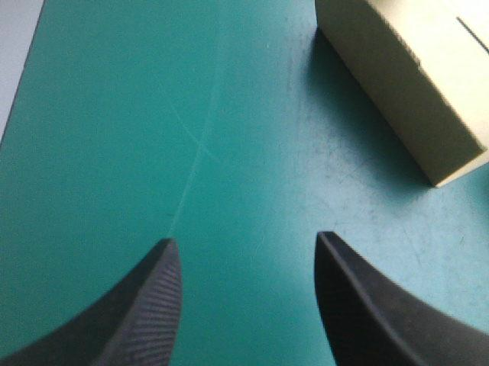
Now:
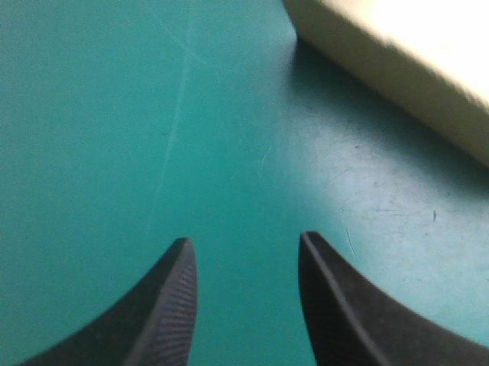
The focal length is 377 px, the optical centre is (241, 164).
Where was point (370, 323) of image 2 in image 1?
on the gripper
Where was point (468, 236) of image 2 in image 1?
hidden
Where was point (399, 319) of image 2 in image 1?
on the gripper
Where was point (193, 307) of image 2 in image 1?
on the gripper
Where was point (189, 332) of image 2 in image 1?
on the gripper
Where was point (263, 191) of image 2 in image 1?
[253, 279]
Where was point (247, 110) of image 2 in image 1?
[246, 202]
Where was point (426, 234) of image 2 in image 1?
hidden
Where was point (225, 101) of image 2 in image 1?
[227, 191]
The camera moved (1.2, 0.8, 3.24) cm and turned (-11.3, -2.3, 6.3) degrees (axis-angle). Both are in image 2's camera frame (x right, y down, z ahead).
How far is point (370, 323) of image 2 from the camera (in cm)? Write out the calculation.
Match in image 1: it moves with the camera, so can't triangulate
Depth by eye ~ 6.9 cm
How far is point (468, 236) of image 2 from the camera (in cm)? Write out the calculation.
Match in image 1: hidden, so can't triangulate
Depth by eye ~ 23.6 cm
